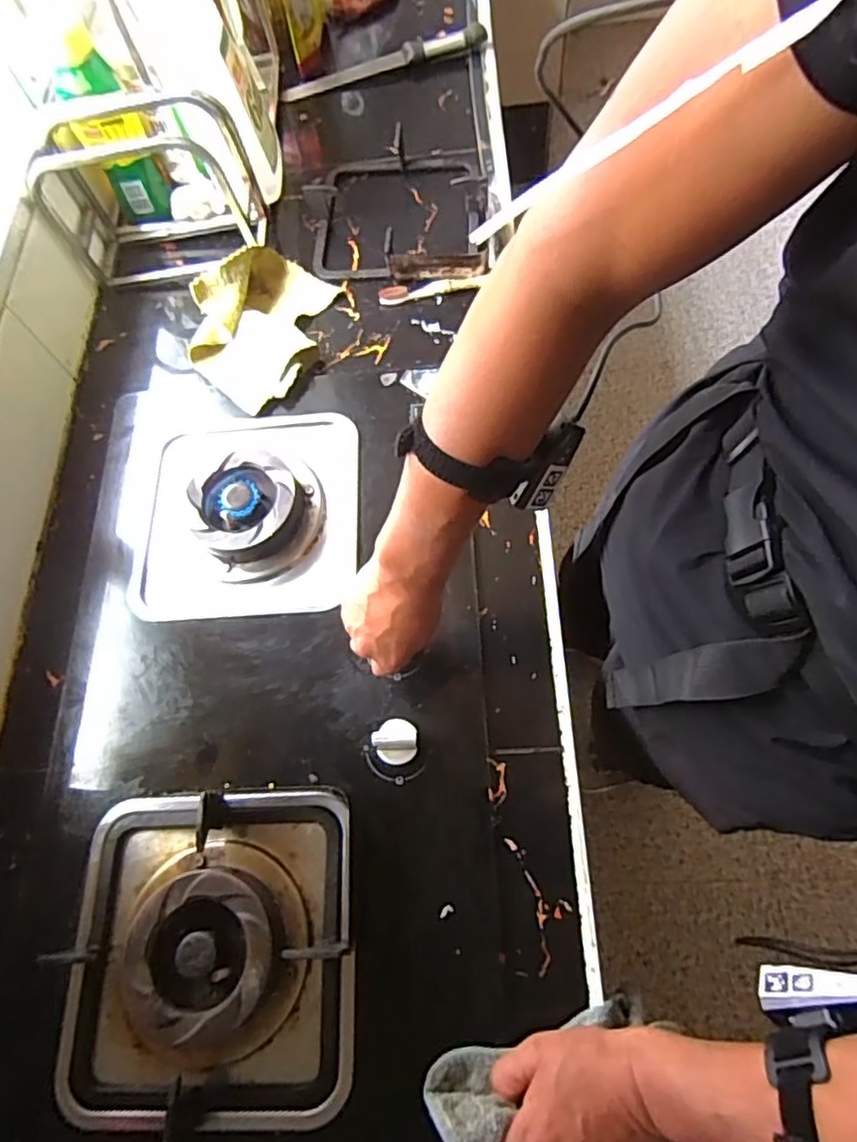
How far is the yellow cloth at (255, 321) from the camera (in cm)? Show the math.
Opposite edges: (290, 260), (215, 390)
Actual size ~ 17.4 cm
Size in pixels = sqrt((290 - 215)**2 + (390 - 260)**2) = 150 px
Focal length ~ 640 px
Depth = focal length * actual size / size in pixels = 640 * 17.4 / 150 = 74.2 cm
